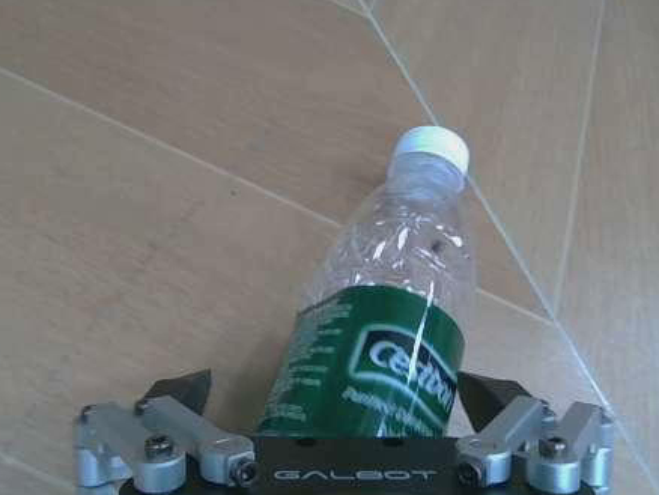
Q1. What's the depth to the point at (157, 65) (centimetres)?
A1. The point at (157, 65) lies at roughly 27.7cm from the camera.

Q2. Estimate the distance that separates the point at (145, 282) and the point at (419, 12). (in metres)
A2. The 3D distance between the point at (145, 282) and the point at (419, 12) comes to 0.228m.

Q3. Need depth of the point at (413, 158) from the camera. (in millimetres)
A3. Relative to the camera, the point at (413, 158) sits at a depth of 231mm.

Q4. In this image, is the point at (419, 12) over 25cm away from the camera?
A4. Yes.

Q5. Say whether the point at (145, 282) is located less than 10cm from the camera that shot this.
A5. No.

